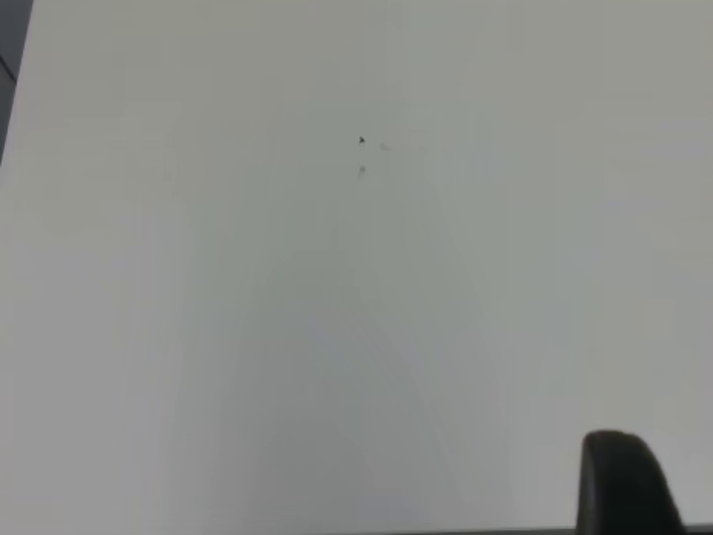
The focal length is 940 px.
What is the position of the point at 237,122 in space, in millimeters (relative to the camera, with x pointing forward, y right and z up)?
(591, -73, 90)

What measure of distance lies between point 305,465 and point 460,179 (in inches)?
7.49

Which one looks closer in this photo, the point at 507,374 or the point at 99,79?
the point at 507,374

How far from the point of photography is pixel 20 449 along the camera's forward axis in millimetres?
511

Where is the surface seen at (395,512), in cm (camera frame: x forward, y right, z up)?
(47.1, 2.0, -12.3)

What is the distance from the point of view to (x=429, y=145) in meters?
0.568

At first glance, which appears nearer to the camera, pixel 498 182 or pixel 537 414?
pixel 537 414

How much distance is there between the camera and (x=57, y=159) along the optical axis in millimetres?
594

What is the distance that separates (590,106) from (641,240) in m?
0.095

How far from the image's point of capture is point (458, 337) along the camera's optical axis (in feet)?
1.672

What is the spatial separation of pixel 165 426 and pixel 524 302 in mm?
205

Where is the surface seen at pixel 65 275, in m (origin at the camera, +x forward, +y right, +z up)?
(0.556, -0.166, -0.005)

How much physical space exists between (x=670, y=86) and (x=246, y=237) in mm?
271

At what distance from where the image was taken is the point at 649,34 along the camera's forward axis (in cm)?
58.6

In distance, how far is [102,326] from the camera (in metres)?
0.538

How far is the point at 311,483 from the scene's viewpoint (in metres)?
0.483

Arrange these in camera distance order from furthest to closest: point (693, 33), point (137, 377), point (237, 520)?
point (693, 33)
point (137, 377)
point (237, 520)

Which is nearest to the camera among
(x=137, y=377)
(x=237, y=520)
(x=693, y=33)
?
(x=237, y=520)

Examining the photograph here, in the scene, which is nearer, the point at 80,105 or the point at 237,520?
the point at 237,520

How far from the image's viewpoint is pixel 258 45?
2.023 ft

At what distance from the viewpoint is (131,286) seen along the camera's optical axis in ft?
1.797

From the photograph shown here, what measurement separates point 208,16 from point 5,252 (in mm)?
201

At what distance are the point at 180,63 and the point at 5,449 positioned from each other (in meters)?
0.260
